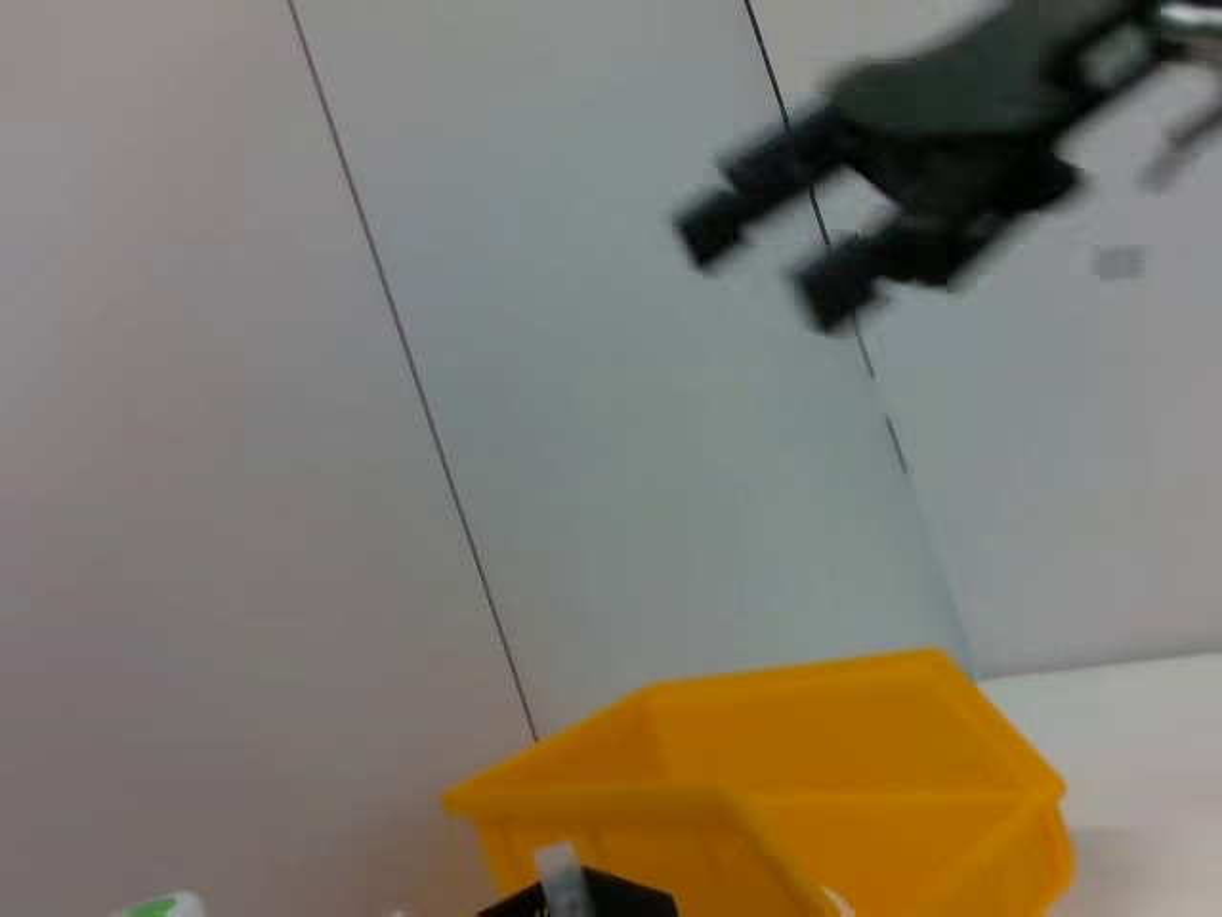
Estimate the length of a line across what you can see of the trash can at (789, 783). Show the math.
True span ≈ 25.7 cm
Opposite edges: (459, 783), (1062, 783)
Span in pixels = 1062 − 459 = 603 px
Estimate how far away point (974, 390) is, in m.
0.850
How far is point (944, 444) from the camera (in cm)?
87.6
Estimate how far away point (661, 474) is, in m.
0.740
